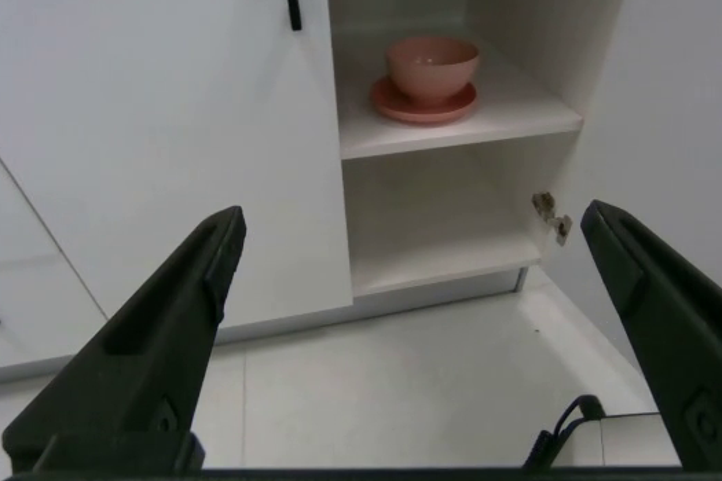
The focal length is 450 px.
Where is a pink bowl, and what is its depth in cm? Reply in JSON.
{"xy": [424, 80], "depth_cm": 64.3}
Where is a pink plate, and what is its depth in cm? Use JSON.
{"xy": [394, 105], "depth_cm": 66.0}
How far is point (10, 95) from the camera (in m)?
0.459
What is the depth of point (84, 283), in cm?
62.7
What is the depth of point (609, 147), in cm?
62.3
